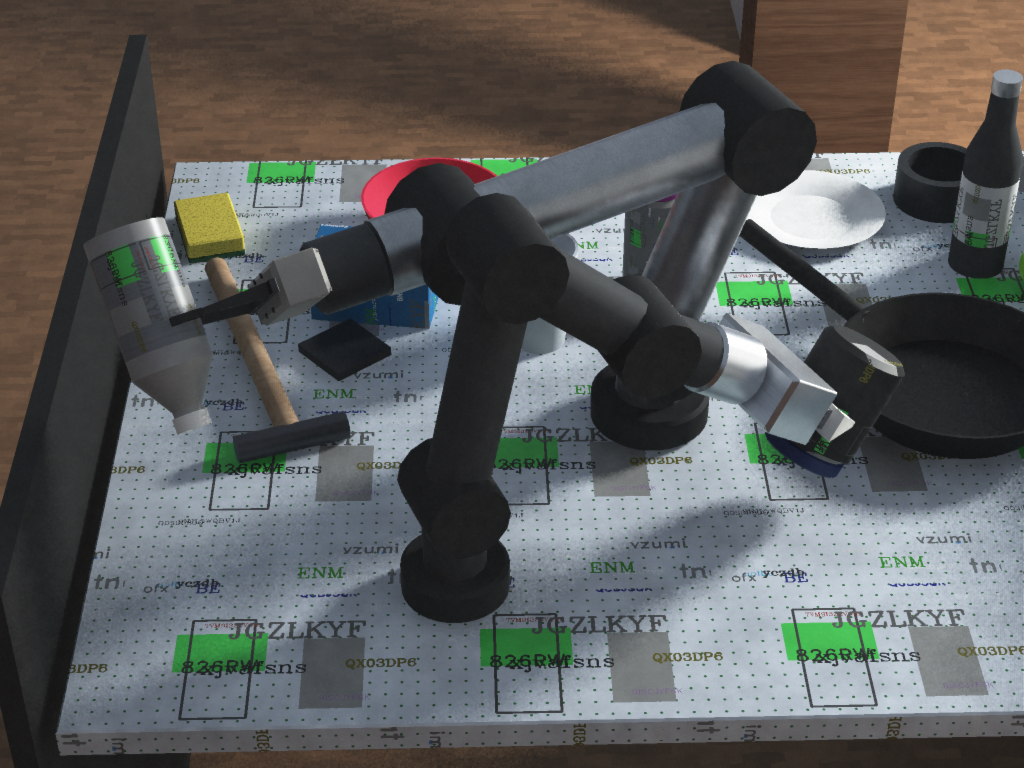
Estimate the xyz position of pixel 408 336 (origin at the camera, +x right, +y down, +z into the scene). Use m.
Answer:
(-0.108, -0.050, 2.045)

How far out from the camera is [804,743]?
249.9 centimetres

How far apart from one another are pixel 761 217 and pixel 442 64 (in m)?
1.829

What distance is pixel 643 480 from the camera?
186.2cm

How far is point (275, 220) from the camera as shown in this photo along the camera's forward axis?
222.2 centimetres

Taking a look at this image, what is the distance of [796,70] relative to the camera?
3.408m

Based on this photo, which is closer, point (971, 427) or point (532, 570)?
point (532, 570)

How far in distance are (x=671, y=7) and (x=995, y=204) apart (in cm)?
215.0

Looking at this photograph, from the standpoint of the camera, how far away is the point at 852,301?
201.3 cm

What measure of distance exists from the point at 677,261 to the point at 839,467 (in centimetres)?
24.1

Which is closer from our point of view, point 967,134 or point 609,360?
point 609,360

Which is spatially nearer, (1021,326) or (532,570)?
(532,570)

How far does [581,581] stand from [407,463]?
19.9 cm

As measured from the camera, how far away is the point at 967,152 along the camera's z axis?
2.068 meters

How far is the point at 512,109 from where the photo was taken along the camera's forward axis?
378.6 cm

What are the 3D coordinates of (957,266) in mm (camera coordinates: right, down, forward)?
(485, -128, 2135)

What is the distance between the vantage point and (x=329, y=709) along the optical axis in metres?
1.629

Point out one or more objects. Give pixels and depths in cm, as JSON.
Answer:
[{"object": "pan", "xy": [938, 357], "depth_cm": 201.0}]
